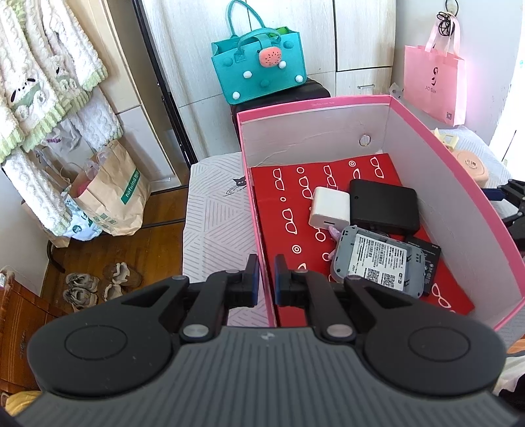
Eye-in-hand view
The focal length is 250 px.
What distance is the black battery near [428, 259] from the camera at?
About 21.9 cm

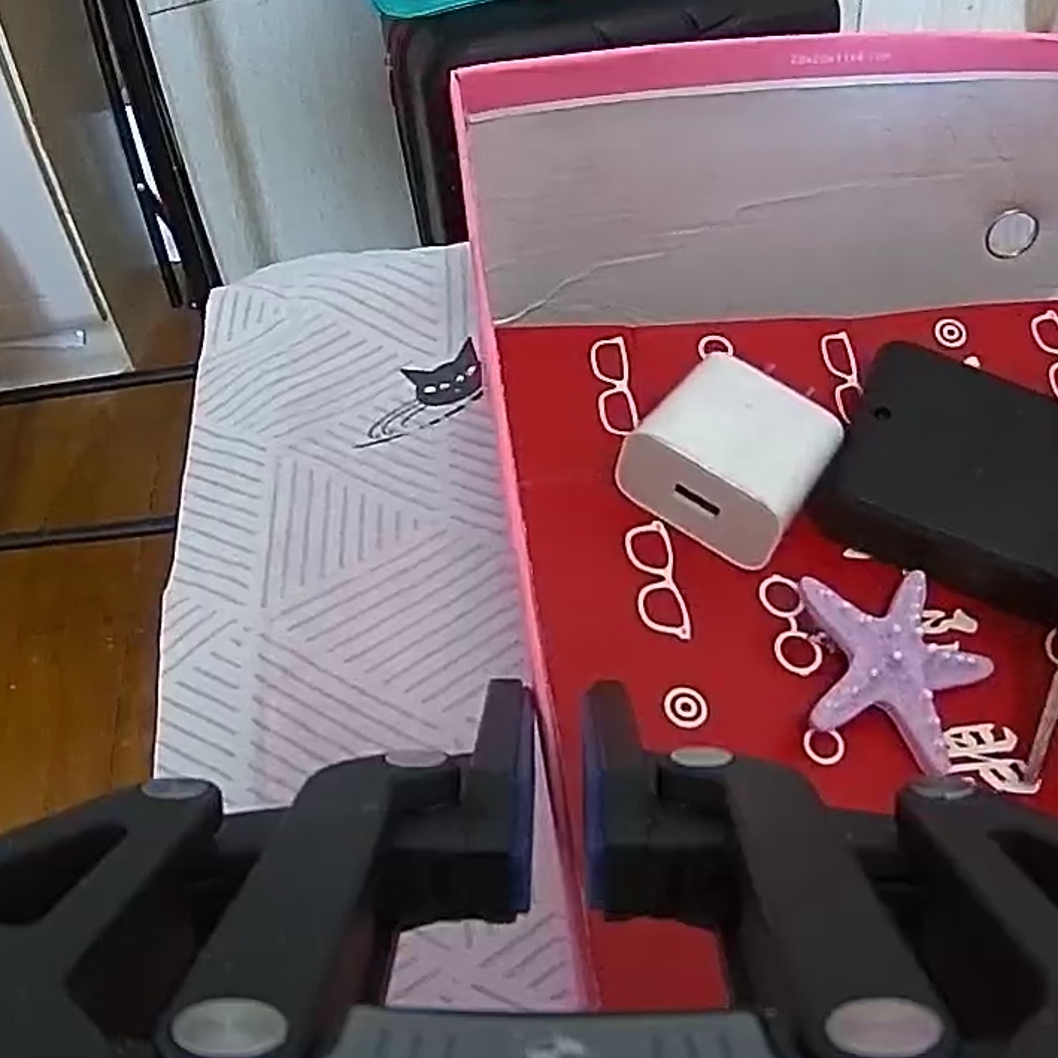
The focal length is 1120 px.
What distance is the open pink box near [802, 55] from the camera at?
About 27.9 cm

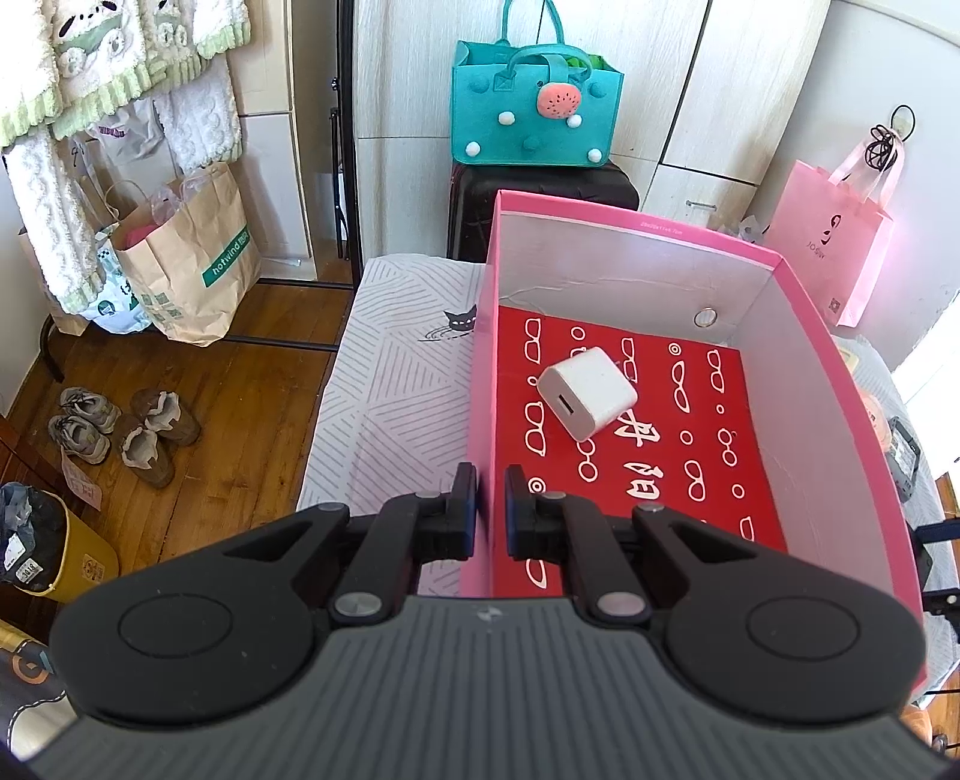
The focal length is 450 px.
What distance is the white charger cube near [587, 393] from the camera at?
About 23.1 cm

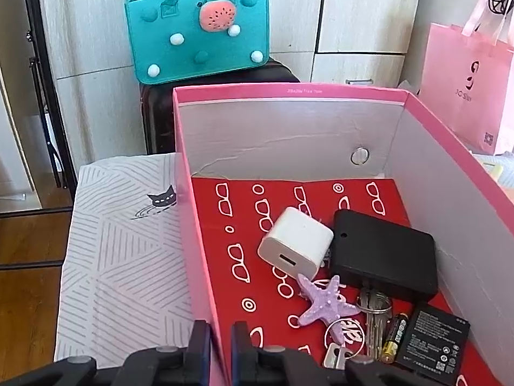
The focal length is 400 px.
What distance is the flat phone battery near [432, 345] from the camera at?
About 24.4 cm

